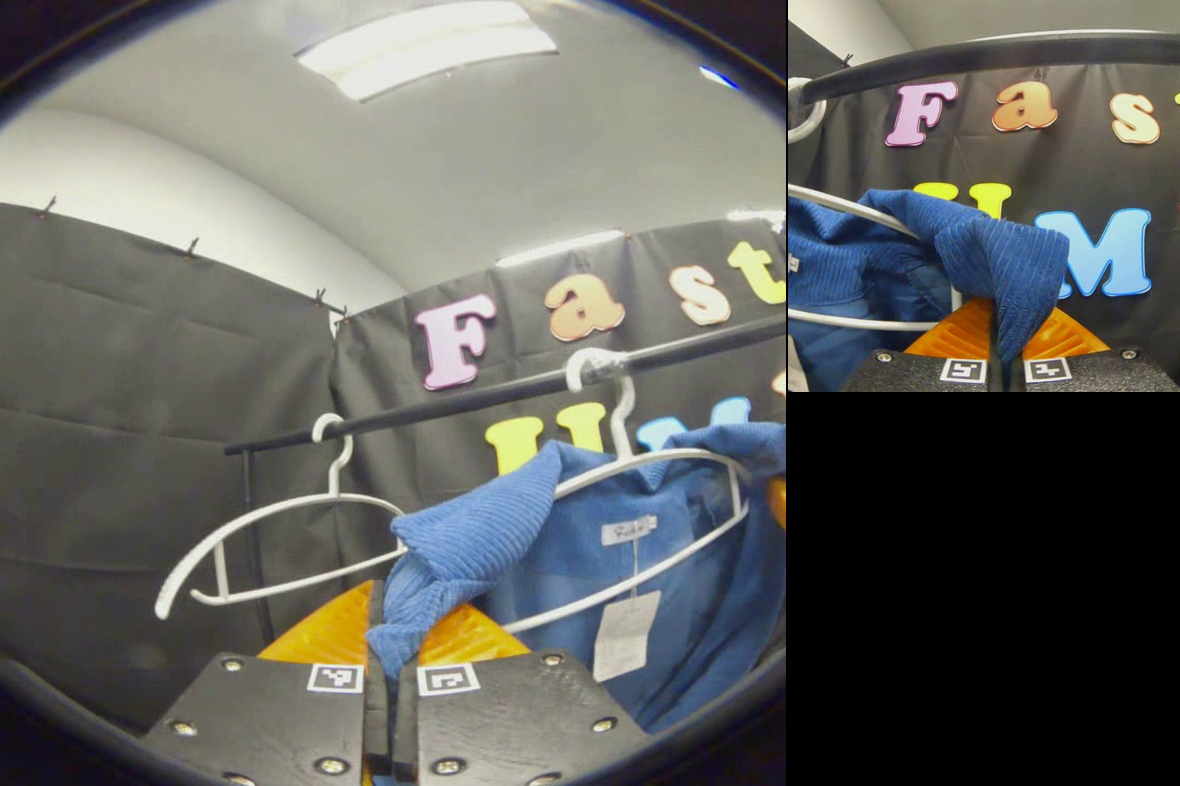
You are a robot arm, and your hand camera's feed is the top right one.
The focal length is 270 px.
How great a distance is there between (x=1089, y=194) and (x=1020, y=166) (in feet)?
0.760

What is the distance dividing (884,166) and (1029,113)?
563 millimetres

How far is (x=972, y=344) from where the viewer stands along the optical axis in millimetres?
94

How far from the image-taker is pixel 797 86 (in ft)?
0.438

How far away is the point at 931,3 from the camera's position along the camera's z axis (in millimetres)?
1823

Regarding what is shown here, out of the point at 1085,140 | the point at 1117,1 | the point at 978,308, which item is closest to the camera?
the point at 978,308

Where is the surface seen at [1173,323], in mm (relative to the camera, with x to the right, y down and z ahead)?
(501, 424, 513)

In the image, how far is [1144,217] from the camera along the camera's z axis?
2.139 ft

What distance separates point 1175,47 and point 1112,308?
0.717 meters

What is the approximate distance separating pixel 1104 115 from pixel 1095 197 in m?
0.327

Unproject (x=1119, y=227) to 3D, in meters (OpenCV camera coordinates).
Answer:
(0.368, 0.108, 0.665)

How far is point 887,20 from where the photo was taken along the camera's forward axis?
2026 millimetres

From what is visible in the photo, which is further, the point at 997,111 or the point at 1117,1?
the point at 1117,1

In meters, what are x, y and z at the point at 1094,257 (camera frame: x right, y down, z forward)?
(0.292, 0.196, 0.659)

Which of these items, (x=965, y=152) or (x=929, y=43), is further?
(x=929, y=43)

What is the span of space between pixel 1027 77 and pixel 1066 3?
1.620 m

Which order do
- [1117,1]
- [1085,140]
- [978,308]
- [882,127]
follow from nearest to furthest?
[978,308]
[1085,140]
[882,127]
[1117,1]

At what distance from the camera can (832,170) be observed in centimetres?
95.9

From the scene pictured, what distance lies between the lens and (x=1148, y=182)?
0.679 metres

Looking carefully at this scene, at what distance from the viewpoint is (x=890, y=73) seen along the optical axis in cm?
11.4

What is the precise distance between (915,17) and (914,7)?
0.150m

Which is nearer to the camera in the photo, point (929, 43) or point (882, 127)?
point (882, 127)

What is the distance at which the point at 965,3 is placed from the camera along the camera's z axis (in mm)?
1789
